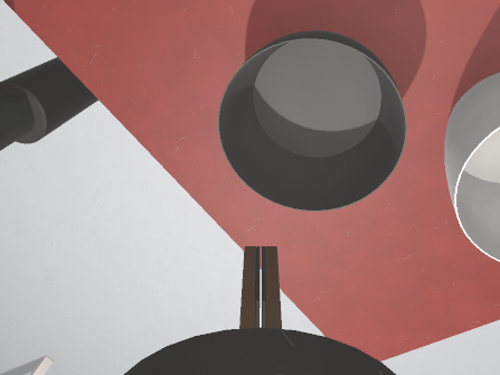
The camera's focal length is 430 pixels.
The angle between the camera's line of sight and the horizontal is 56 deg.
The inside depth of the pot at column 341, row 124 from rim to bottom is 9.2cm.
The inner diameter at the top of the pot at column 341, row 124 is 18.1cm.
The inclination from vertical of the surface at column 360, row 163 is 14 deg.
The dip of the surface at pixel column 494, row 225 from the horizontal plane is 84 deg.
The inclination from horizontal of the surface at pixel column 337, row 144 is 0 deg.
